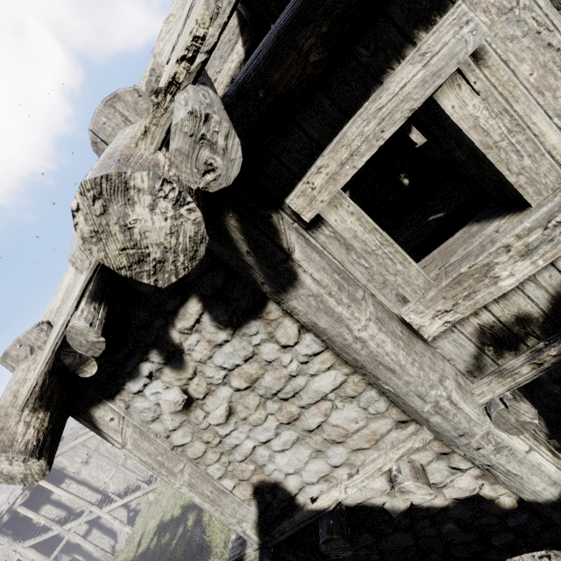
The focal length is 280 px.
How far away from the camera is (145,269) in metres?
1.39

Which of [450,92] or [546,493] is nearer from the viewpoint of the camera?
[450,92]

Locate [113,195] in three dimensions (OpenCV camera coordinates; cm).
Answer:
(-68, -35, 115)

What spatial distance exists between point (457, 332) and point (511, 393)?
61cm

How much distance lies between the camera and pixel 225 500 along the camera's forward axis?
10.1 feet

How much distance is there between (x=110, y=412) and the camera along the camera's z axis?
113 inches

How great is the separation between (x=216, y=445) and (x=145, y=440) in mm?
735

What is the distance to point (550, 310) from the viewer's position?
2.03 metres

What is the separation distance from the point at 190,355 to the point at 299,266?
1377 mm

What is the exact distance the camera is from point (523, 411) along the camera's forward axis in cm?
209

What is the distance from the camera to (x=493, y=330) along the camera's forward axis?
2.14 metres

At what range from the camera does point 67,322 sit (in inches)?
71.3

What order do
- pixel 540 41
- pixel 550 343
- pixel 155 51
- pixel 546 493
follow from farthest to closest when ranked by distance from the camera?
1. pixel 155 51
2. pixel 546 493
3. pixel 550 343
4. pixel 540 41

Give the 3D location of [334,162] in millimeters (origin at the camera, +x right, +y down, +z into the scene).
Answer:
(343, -751, 1787)

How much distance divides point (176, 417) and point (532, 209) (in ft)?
11.2

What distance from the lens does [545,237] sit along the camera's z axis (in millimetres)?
1762

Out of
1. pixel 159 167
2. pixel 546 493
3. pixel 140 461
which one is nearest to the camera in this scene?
pixel 159 167

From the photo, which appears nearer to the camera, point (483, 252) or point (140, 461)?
point (483, 252)

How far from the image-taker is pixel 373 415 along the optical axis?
245 centimetres

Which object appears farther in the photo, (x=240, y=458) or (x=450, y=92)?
(x=240, y=458)

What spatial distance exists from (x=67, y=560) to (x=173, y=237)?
51.6 metres

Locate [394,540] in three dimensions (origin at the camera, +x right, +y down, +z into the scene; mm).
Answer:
(1228, 2791, 3012)

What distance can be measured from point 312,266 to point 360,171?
497cm
